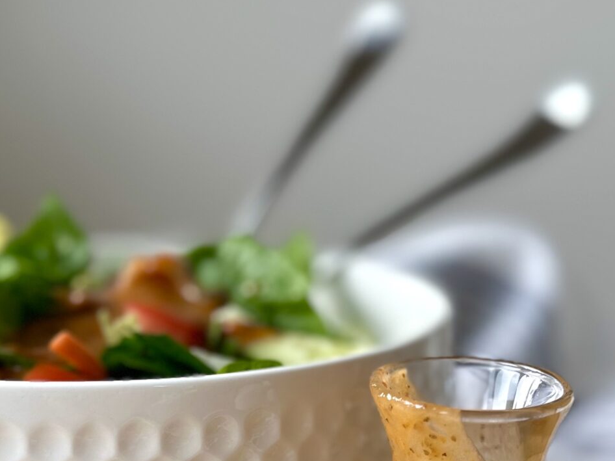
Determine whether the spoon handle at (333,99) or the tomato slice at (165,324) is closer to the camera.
the tomato slice
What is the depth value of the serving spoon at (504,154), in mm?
563 mm
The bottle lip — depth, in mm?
415 mm
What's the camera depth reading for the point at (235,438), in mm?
450 mm
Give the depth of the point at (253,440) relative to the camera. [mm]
453 mm
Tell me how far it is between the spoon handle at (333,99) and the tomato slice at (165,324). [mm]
144 mm
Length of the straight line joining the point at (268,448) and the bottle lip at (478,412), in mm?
69 mm
